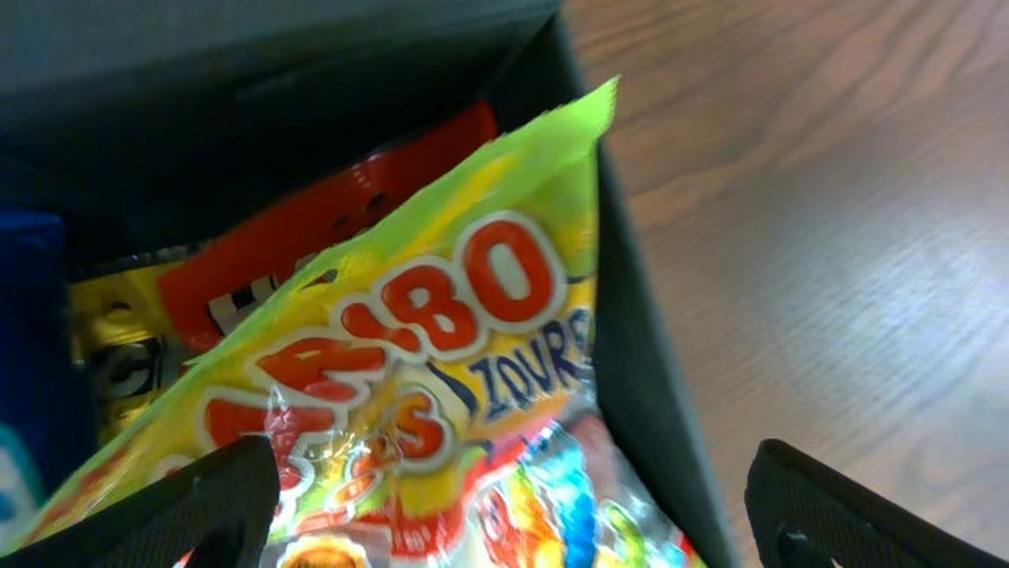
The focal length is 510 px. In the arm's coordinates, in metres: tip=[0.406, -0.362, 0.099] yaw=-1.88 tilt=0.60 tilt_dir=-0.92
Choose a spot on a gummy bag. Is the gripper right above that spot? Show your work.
Gummy bag: at (404, 363)
Going straight down, the gripper lands at: (465, 433)
Error right in the picture ≈ -0.014 m
Error up in the picture ≈ 0.018 m
Picture right, in the arm's axes = (cos(yaw), sin(yaw)) = (cos(-1.88), sin(-1.88)) = (-0.304, -0.953)
Picture up, in the arm's axes = (-sin(yaw), cos(yaw)) = (0.953, -0.304)
Move = error right × picture right + error up × picture up = -0.014 × (-0.304, -0.953) + 0.018 × (0.953, -0.304) = (0.021, 0.008) m
New position = tip + move = (0.406, -0.362) + (0.021, 0.008) = (0.427, -0.354) m
Distance to move = √(0.021² + 0.008²) = 0.022 m
Lined up (within 0.02 m)? 0.022 ≥ 0.02, so no
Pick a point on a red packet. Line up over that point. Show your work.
Red packet: at (215, 289)
Going straight down, the gripper lands at: (465, 433)
Error right in the picture ≈ -0.056 m
Error up in the picture ≈ 0.033 m
Picture right, in the arm's axes = (cos(yaw), sin(yaw)) = (cos(-1.88), sin(-1.88)) = (-0.304, -0.953)
Picture up, in the arm's axes = (-sin(yaw), cos(yaw)) = (0.953, -0.304)
Move = error right × picture right + error up × picture up = -0.056 × (-0.304, -0.953) + 0.033 × (0.953, -0.304) = (0.048, 0.043) m
New position = tip + move = (0.406, -0.362) + (0.048, 0.043) = (0.454, -0.319) m
Distance to move = √(0.048² + 0.043²) = 0.064 m
Lined up to begin with (within 0.02 m)? 0.064 ≥ 0.02, so no
